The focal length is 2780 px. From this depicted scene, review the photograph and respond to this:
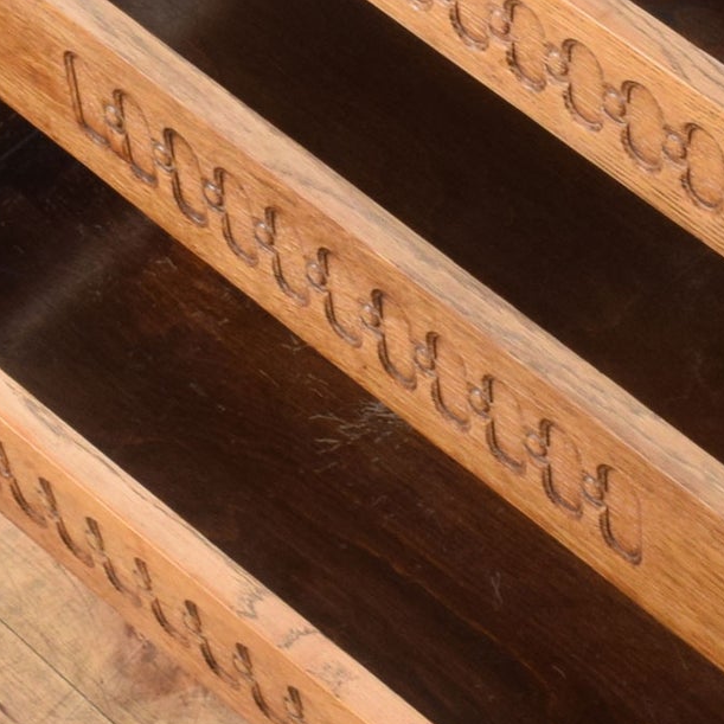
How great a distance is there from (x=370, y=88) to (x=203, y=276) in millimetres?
142

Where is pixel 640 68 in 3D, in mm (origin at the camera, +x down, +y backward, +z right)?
(-115, -1086, 109)

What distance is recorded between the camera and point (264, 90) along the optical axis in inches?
57.6

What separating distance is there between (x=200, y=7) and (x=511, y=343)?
17.1 inches

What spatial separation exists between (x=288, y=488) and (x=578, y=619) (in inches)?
6.5

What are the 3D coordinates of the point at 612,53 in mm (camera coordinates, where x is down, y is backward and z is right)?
(-122, -1096, 99)

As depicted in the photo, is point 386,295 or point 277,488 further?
point 277,488

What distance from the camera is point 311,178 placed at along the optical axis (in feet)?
3.90

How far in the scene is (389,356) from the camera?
1222 millimetres

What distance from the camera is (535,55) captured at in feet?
3.76

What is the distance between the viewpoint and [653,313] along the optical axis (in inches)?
54.2

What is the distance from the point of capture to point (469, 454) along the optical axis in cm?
122

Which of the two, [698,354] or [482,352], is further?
[698,354]

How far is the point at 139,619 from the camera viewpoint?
4.47ft

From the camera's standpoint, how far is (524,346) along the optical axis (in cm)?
113

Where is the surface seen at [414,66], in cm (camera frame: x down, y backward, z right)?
(-16, -148, 3)

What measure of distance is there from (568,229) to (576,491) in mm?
279

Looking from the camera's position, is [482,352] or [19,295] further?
[19,295]

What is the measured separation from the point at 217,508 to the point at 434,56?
271 millimetres

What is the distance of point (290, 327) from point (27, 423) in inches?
5.1

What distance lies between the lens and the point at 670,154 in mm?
1108
